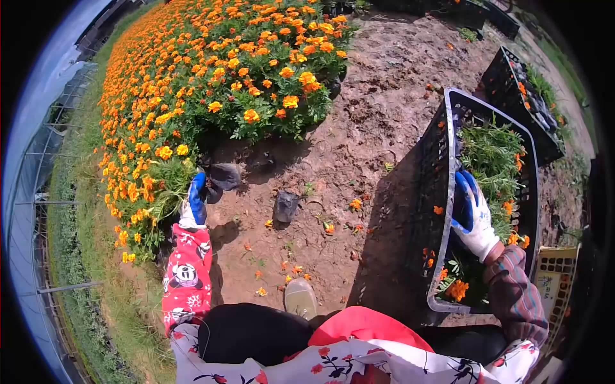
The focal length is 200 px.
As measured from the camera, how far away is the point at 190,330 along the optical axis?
9.27 inches

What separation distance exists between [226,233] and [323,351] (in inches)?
20.50

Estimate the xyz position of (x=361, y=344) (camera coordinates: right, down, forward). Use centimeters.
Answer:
(8.8, 21.5, 23.4)

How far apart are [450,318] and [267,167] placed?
811 mm

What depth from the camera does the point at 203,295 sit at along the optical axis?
348 mm

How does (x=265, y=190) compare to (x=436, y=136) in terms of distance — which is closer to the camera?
(x=436, y=136)

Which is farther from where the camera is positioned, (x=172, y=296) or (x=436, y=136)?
(x=436, y=136)

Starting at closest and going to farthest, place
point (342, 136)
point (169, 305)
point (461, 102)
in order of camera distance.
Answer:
point (169, 305) → point (461, 102) → point (342, 136)

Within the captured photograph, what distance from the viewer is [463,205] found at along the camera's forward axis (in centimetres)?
28.4

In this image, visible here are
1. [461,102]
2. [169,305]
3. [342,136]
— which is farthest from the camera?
[342,136]

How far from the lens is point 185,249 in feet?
1.096

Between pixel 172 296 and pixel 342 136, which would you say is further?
pixel 342 136

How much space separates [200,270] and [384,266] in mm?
481

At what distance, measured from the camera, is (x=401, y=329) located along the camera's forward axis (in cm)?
28.9

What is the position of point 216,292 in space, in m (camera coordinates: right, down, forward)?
(-0.317, 0.325, 0.610)

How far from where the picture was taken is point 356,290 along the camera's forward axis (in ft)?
1.726

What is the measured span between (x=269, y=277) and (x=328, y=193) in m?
0.322

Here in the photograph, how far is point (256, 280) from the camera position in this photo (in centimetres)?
58.7

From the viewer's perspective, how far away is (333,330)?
0.333 meters

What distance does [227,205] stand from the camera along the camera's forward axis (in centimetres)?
64.7

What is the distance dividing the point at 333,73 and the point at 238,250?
64.5cm

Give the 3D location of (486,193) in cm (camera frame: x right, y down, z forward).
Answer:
(41.0, -2.3, 29.5)

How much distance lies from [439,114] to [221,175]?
53.7 cm
